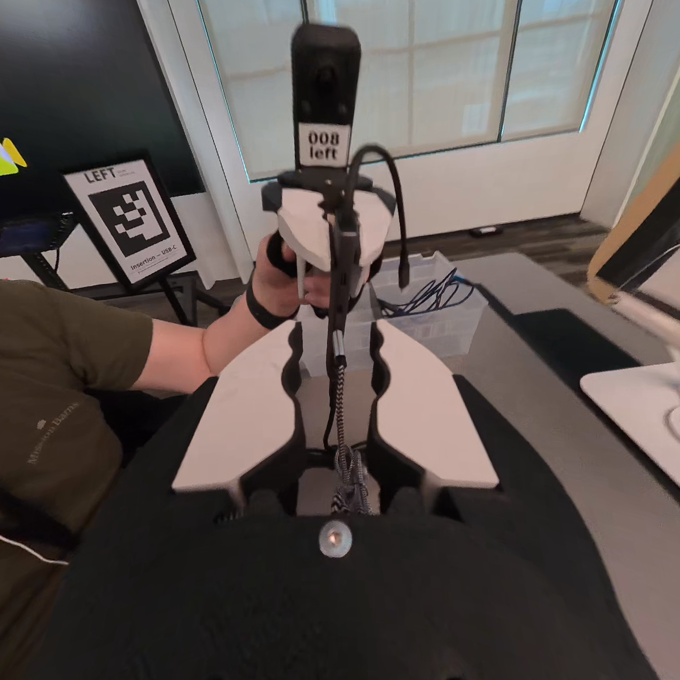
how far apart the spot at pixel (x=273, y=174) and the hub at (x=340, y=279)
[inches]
It's about 114.3 in.
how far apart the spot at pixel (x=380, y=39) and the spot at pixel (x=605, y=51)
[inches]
It's about 68.6 in.
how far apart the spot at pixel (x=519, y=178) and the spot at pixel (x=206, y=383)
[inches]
It's about 135.8 in.
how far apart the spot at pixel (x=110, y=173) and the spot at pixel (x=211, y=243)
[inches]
It's about 79.8 in.
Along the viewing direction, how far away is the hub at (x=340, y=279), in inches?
I'd say 5.5 in.
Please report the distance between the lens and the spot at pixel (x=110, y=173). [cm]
Roughly 68.8 cm from the viewpoint.
